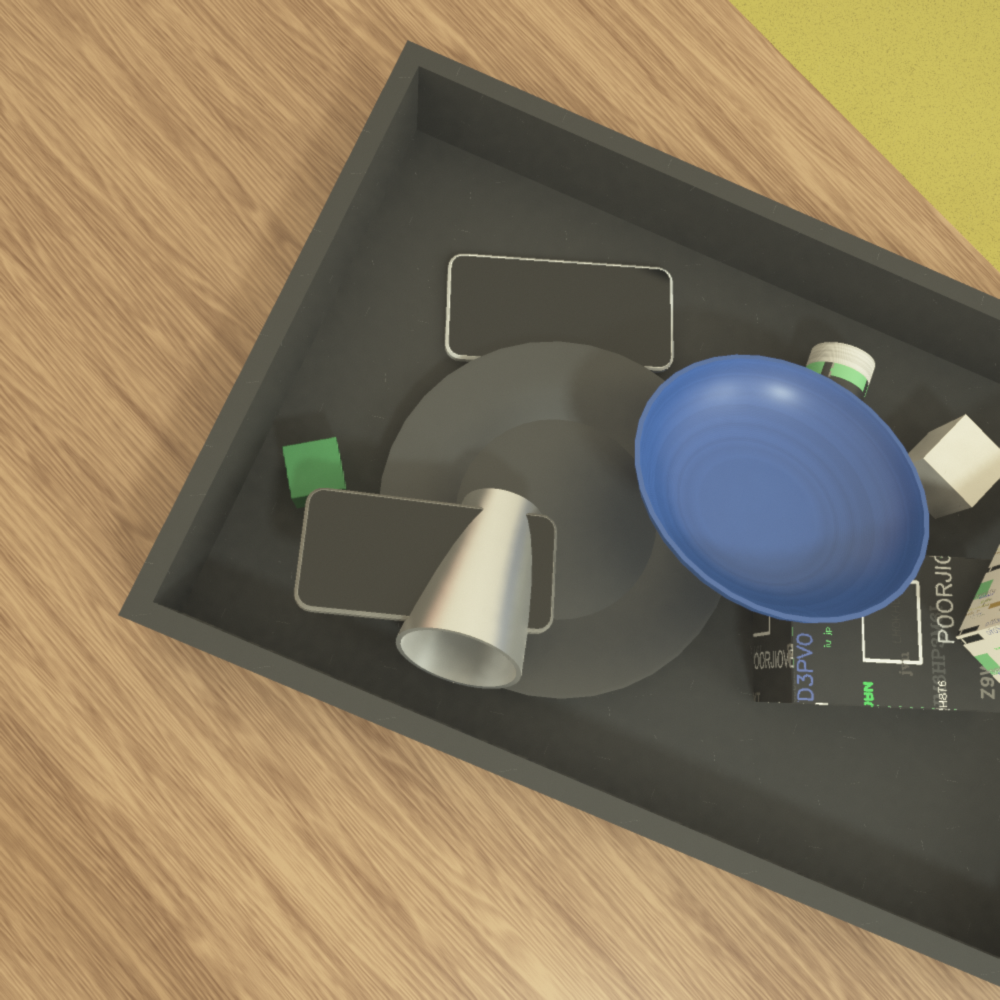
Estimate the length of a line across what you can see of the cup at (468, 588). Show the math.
True span ≈ 11.9 cm
Opposite edges: (455, 682), (482, 489)
Apparent span = sqrt((482 - 455)^2 + (682 - 489)^2) = 195 px
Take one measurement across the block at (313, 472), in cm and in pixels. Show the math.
True span ≈ 3.4 cm
Opposite edges: (288, 477), (342, 467)
Apparent span = sqrt((342 - 288)^2 + (477 - 467)^2) = 55 px
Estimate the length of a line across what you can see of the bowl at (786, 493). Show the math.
True span ≈ 18.1 cm
Opposite edges: (649, 399), (912, 580)
Apparent span = sqrt((912 - 649)^2 + (580 - 399)^2) = 319 px
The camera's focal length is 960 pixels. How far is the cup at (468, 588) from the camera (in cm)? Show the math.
Depth = focal length * true span / apparent span = 960 * 11.9 / 195 = 58.6 cm
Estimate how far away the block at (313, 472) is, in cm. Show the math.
Depth = focal length * true span / apparent span = 960 * 3.4 / 55 = 59.3 cm
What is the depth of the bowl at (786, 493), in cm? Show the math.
Depth = focal length * true span / apparent span = 960 * 18.1 / 319 = 54.5 cm
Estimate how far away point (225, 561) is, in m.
0.61
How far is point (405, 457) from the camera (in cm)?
62.2
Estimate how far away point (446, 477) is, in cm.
63.1
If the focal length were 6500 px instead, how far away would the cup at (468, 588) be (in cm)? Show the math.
Depth = focal length * true span / apparent span = 6500 * 11.9 / 195 = 396.7 cm
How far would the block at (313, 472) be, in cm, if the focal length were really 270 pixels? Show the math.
Depth = focal length * true span / apparent span = 270 * 3.4 / 55 = 16.7 cm
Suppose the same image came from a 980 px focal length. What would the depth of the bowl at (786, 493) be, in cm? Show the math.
Depth = focal length * true span / apparent span = 980 * 18.1 / 319 = 55.6 cm
